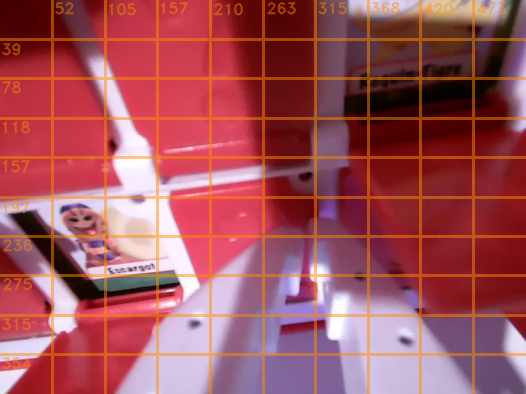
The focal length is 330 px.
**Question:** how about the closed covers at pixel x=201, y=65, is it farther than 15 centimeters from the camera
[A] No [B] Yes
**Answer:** [A] No

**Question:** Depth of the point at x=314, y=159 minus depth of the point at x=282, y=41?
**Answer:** 2.0 centimeters

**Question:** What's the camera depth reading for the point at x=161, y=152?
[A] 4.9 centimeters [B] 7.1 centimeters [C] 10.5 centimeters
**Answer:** [C] 10.5 centimeters

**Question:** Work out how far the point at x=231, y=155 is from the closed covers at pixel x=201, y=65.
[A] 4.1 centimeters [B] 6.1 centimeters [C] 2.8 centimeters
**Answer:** [C] 2.8 centimeters

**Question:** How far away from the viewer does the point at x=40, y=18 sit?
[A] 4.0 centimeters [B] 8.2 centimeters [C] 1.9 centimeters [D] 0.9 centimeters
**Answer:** [B] 8.2 centimeters

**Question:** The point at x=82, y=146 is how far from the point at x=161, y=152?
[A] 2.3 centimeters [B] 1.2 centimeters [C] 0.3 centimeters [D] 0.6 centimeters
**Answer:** [A] 2.3 centimeters

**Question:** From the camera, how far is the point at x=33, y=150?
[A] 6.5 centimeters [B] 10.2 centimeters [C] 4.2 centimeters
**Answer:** [B] 10.2 centimeters

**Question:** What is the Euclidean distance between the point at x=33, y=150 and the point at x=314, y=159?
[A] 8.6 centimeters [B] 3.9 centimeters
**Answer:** [A] 8.6 centimeters

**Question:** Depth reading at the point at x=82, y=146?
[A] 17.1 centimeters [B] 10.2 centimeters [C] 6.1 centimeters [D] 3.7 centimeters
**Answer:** [B] 10.2 centimeters

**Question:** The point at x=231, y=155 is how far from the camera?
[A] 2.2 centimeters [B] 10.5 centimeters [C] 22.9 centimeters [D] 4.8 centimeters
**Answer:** [B] 10.5 centimeters

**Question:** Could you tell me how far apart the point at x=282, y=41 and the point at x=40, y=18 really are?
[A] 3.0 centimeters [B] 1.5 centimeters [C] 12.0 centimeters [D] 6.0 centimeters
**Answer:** [D] 6.0 centimeters

